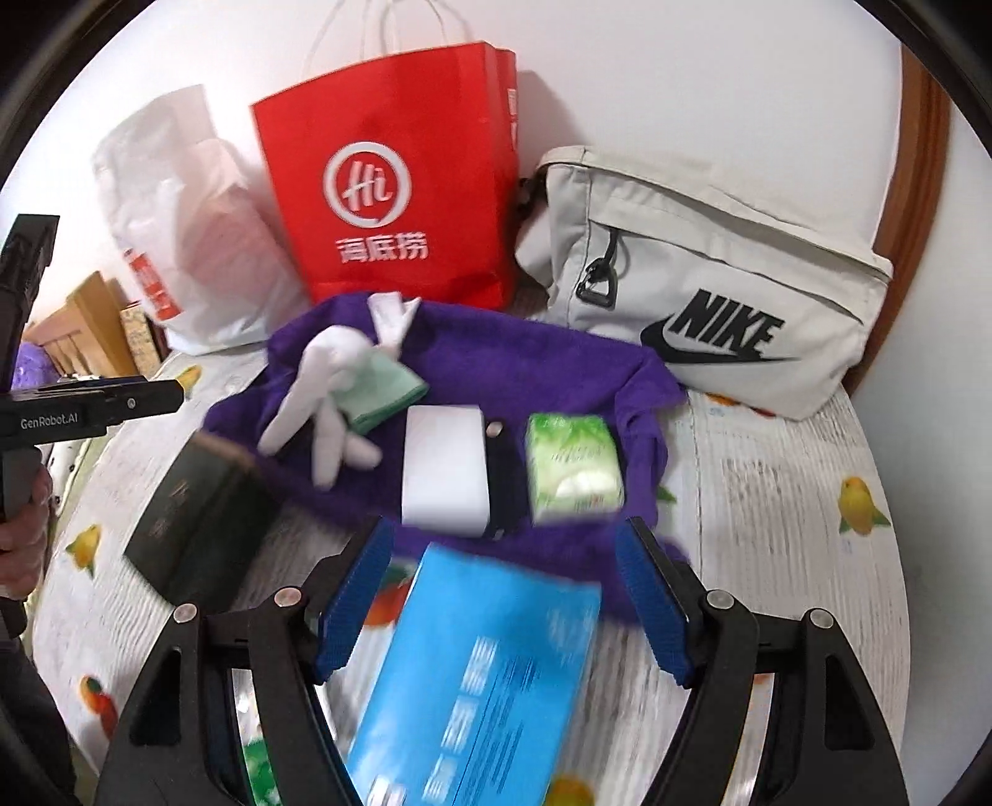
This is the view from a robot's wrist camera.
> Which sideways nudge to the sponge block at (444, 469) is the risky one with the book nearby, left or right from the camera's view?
left
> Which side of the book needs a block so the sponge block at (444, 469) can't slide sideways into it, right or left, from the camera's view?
right
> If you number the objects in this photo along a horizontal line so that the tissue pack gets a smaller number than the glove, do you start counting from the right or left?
right
